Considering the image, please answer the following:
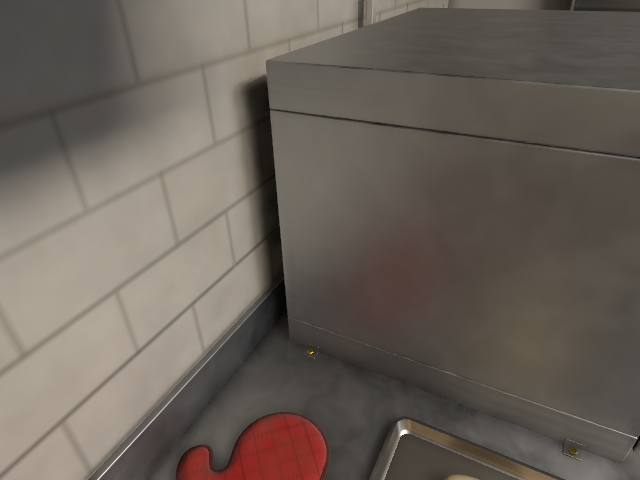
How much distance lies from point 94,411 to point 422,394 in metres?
0.463

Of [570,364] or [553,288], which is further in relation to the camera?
[570,364]

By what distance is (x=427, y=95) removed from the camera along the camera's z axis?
1.498 ft

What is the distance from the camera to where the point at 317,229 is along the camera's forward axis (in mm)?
621

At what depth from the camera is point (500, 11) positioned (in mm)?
901

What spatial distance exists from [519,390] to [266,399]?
0.373 metres

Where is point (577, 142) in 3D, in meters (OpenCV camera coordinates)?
(0.247, -0.093, 0.414)

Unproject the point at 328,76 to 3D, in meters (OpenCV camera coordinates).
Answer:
(0.010, -0.188, 0.497)

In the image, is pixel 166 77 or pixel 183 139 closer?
pixel 166 77

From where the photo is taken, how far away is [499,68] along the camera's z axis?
0.454 m

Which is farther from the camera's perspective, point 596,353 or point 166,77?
point 596,353

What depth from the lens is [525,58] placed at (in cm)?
49.4

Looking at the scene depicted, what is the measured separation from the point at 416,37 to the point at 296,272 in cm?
39.7

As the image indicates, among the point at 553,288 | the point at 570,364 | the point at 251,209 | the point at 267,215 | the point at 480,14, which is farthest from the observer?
the point at 480,14

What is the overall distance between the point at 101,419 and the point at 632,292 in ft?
1.994

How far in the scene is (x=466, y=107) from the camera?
445 millimetres

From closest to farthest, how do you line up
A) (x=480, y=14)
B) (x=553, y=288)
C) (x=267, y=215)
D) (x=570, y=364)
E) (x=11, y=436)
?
1. (x=11, y=436)
2. (x=553, y=288)
3. (x=570, y=364)
4. (x=267, y=215)
5. (x=480, y=14)

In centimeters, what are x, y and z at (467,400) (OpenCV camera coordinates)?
(22.3, 24.3, 65.4)

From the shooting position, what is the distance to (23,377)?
40.3 cm

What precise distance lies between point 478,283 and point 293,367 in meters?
0.350

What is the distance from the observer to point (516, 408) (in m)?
0.617

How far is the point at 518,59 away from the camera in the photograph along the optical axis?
490 millimetres

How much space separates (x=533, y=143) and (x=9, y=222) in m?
0.486
